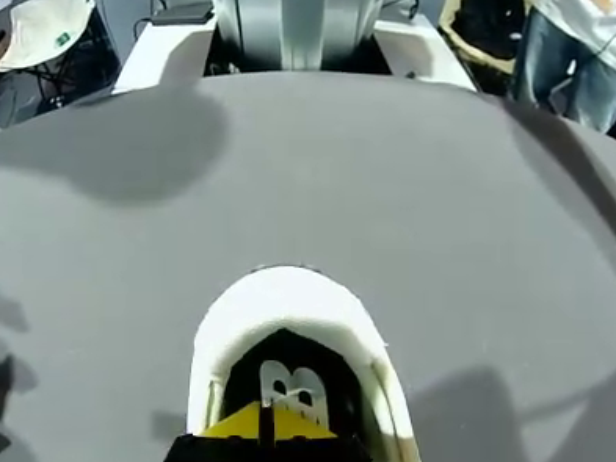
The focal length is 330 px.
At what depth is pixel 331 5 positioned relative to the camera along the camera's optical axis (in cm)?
48.3

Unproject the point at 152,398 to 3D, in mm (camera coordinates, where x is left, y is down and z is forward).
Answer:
(92, 97, 162)

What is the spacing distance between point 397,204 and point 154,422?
0.709ft

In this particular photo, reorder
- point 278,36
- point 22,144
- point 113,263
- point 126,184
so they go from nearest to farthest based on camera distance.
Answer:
point 113,263, point 126,184, point 22,144, point 278,36

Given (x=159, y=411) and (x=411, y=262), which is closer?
(x=159, y=411)

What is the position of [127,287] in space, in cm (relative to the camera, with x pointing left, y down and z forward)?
(11.8, 3.4, 19.4)

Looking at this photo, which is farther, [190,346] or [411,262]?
[411,262]

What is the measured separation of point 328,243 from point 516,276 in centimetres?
14.7

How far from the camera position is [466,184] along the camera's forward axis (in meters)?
0.249

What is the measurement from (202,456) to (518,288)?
235 millimetres

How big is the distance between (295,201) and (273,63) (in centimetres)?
49.4

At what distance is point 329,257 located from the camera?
211mm

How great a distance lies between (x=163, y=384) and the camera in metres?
0.167

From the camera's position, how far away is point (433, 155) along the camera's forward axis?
259mm

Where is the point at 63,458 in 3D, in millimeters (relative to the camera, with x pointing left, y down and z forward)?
(160, 143, 134)

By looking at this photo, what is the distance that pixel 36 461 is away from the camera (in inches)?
5.02

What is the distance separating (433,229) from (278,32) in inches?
19.42

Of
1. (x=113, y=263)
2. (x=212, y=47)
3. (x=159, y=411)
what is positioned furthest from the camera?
(x=212, y=47)

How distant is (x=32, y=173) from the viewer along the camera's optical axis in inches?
9.32

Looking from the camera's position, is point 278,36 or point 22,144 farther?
point 278,36

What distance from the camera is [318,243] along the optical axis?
0.215 meters

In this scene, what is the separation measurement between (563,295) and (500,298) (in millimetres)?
74

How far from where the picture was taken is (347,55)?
624 millimetres
